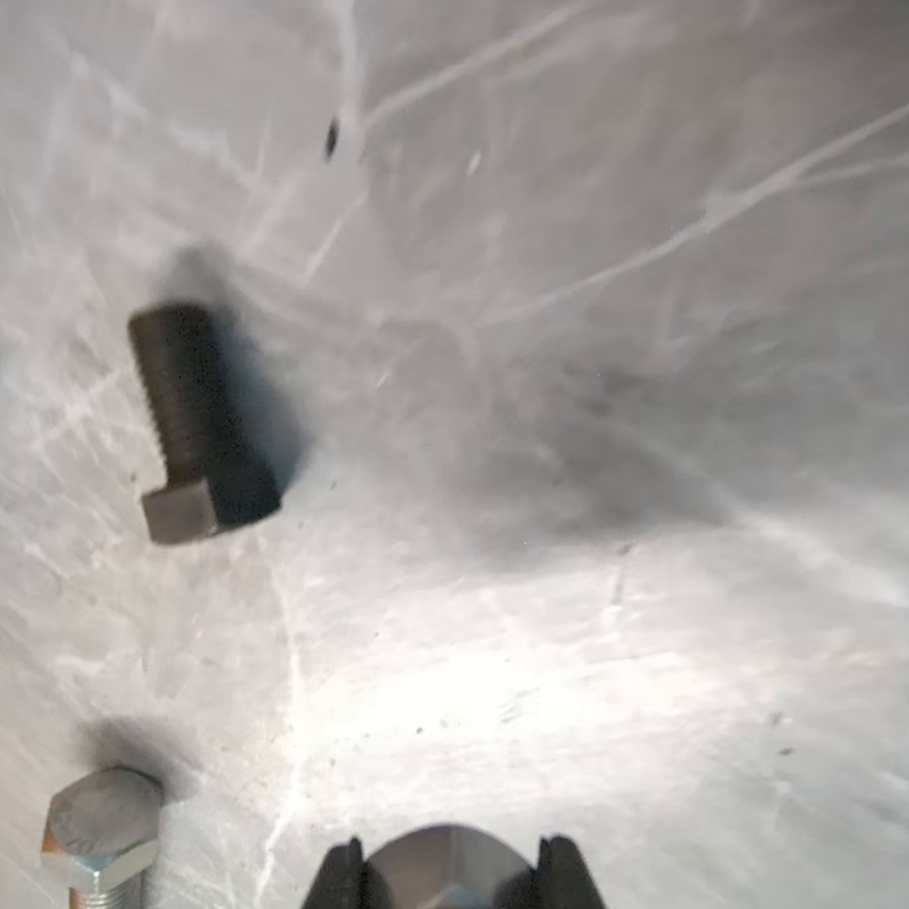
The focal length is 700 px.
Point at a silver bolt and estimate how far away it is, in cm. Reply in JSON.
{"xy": [103, 824], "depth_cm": 15.9}
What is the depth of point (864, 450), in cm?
12.1
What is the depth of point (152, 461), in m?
0.15
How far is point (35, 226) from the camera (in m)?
0.14
